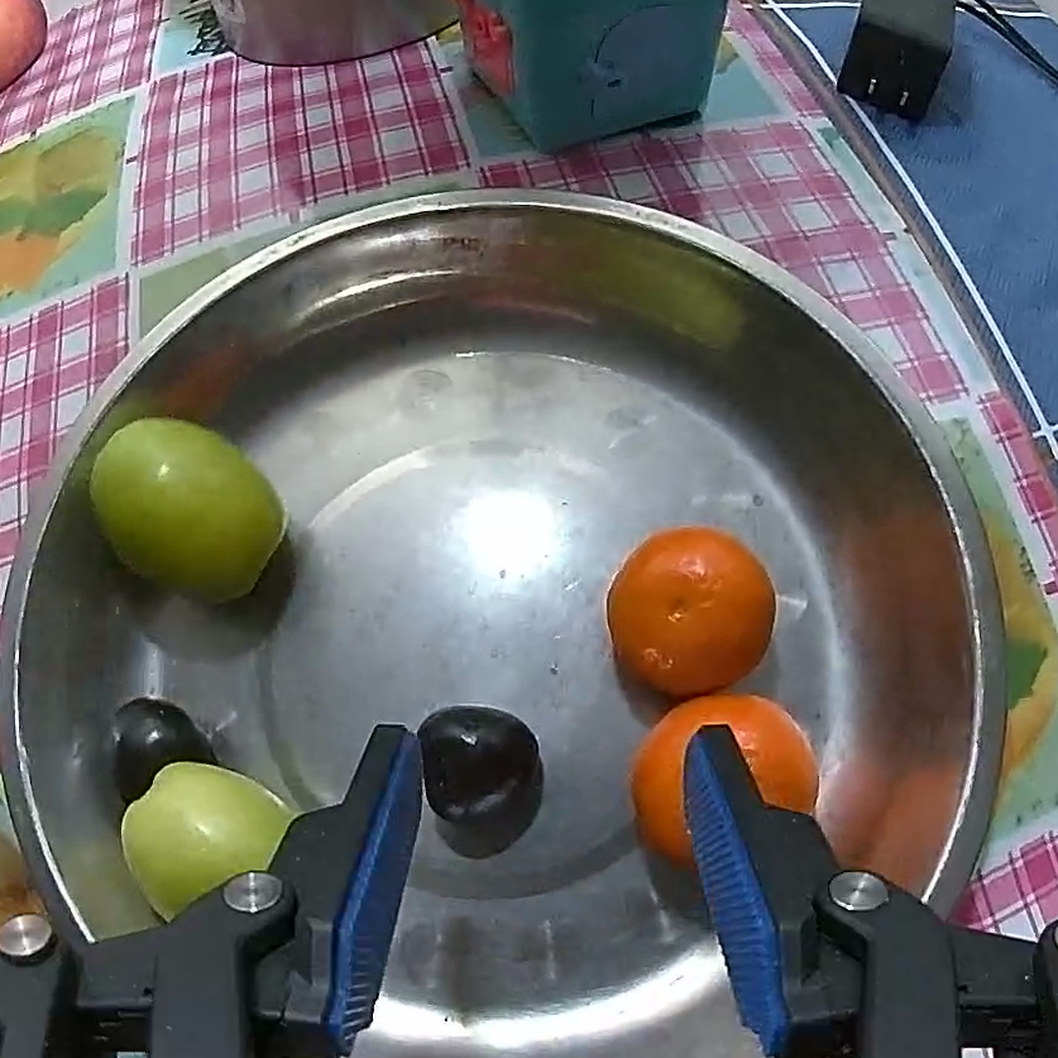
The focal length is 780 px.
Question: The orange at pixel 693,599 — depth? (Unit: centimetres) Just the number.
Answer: 15.6

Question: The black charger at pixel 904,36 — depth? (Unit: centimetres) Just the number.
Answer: 21.4

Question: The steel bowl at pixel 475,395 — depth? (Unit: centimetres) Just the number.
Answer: 20.8

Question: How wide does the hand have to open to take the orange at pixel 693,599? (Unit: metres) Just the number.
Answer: 0.036

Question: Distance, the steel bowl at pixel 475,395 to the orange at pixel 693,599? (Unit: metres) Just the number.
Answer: 0.088

